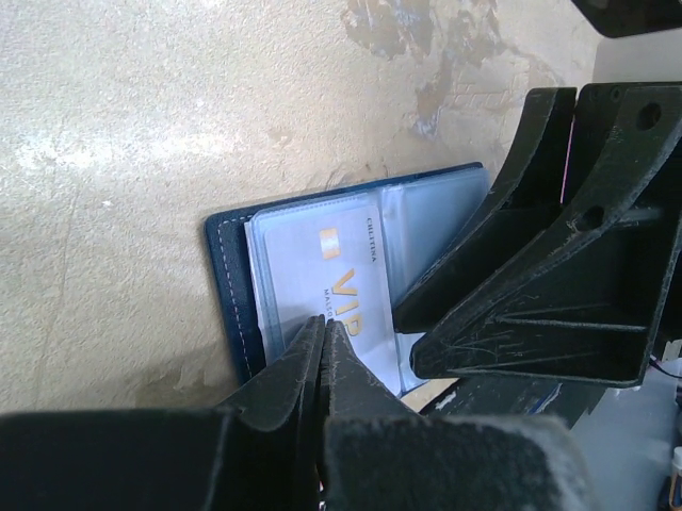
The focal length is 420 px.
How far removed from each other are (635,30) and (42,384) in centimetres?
22.8

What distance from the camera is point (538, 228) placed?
0.580ft

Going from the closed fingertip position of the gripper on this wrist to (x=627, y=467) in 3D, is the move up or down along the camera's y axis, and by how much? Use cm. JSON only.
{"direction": "down", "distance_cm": 21.2}

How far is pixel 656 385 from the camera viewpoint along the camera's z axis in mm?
544

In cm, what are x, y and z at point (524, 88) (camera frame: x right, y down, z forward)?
(11.5, -11.1, 26.8)

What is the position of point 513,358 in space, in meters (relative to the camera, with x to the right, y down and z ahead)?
(0.062, 0.037, 0.154)

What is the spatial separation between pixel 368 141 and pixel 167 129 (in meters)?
0.084

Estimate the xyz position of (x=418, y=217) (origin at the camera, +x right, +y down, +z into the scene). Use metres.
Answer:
(0.032, -0.019, 0.187)

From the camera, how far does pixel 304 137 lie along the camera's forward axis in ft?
0.507

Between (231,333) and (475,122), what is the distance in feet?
0.580

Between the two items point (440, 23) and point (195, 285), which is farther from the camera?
point (440, 23)

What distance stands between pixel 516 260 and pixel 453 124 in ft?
0.336

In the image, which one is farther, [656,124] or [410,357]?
[410,357]

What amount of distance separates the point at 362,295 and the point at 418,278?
0.035 meters

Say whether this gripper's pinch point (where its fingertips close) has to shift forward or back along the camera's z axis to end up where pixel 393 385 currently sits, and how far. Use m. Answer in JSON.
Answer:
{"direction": "forward", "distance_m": 0.037}

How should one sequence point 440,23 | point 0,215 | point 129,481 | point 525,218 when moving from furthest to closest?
point 440,23 → point 525,218 → point 0,215 → point 129,481

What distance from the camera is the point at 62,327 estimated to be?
4.21 inches

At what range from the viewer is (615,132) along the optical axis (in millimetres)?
129

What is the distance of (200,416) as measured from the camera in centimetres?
3.3

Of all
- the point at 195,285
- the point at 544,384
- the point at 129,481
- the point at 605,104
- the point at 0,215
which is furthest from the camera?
the point at 544,384

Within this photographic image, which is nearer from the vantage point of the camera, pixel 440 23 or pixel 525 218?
pixel 525 218

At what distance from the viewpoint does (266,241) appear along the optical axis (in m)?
0.137

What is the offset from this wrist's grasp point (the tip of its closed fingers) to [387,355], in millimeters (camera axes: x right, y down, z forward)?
(25, 17, 32)

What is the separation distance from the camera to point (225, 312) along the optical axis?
0.134 m

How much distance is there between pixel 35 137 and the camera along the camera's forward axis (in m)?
0.101

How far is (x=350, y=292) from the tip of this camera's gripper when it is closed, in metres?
0.020

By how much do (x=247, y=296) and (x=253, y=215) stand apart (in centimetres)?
2.7
